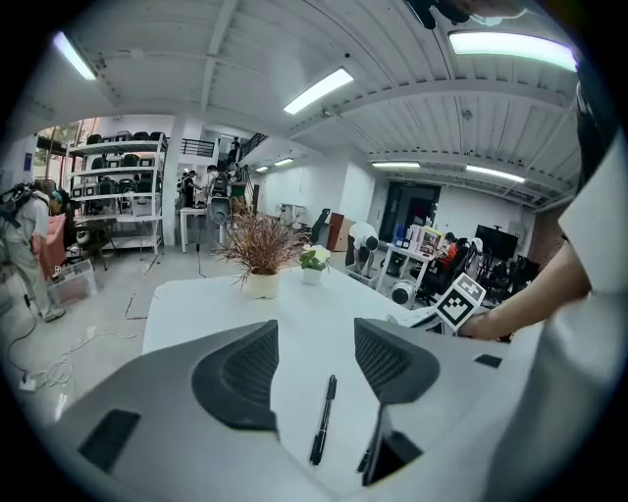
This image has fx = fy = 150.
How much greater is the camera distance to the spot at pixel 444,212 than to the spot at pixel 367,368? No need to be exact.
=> The spot at pixel 444,212 is 3.3 m farther back.
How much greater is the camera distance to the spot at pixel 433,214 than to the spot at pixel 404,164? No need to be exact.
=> The spot at pixel 433,214 is 1.0 m farther back.
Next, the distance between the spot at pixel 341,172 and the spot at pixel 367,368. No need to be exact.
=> Around 4.0 m.
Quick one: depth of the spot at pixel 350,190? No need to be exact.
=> Maybe 3.6 m.
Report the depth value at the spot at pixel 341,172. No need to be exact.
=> About 3.4 m from the camera.
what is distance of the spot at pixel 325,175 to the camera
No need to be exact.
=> Around 3.8 m.
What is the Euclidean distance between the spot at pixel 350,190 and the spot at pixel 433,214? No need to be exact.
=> The distance is about 2.6 m.
